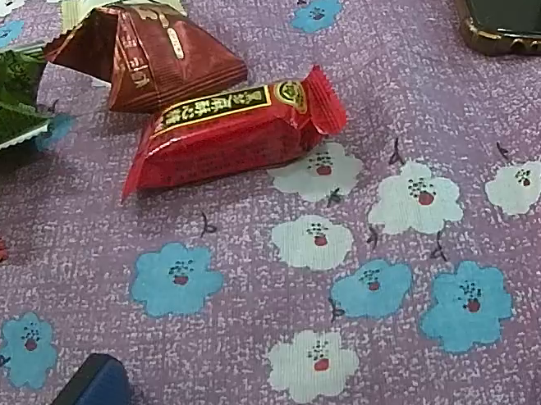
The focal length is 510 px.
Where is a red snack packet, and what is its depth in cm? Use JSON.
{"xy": [265, 125], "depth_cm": 13.8}
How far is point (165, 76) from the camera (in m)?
0.151
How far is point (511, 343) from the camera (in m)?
0.113
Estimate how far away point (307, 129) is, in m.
0.142
